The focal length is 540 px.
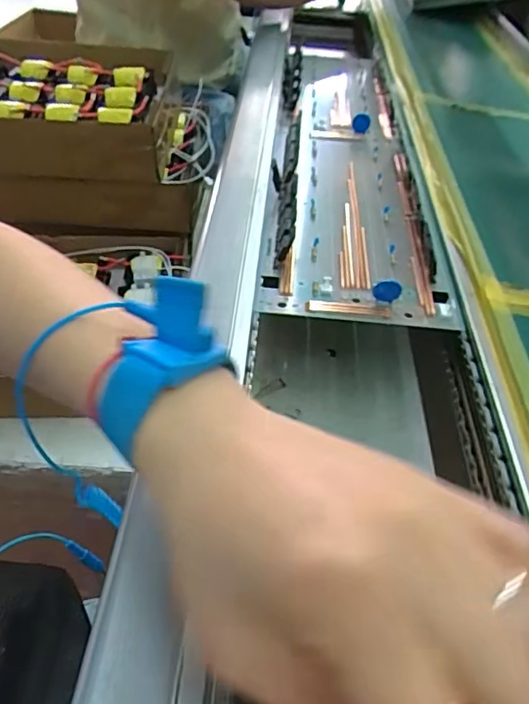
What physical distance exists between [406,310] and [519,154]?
13.04 inches

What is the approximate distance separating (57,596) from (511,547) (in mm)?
313

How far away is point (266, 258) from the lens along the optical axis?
417 millimetres

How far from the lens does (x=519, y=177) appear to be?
537 millimetres

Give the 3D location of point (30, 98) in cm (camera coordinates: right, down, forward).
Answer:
(-28.4, -30.8, 65.2)

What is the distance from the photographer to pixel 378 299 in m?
0.385

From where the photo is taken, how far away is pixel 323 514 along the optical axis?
0.127 m

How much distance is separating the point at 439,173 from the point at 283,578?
0.481m

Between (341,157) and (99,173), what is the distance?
289mm

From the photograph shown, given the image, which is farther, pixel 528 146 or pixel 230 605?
pixel 528 146

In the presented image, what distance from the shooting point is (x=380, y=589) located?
0.115m

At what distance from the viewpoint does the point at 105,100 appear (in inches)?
26.30

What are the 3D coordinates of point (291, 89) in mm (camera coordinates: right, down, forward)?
(31, -312, 638)

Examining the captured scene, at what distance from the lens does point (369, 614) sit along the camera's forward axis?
0.113 meters

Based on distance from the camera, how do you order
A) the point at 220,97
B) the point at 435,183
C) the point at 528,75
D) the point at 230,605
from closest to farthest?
the point at 230,605
the point at 435,183
the point at 528,75
the point at 220,97

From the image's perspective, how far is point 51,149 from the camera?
61.7cm

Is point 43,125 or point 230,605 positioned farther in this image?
point 43,125

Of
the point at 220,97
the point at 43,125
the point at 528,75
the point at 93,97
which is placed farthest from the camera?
the point at 220,97

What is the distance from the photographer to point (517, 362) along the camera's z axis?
33.1 cm

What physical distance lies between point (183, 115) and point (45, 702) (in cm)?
71.2

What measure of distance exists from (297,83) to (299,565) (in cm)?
64.4

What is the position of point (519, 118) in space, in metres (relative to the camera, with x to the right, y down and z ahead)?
(0.310, -0.283, 0.651)

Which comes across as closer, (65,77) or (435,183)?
(435,183)
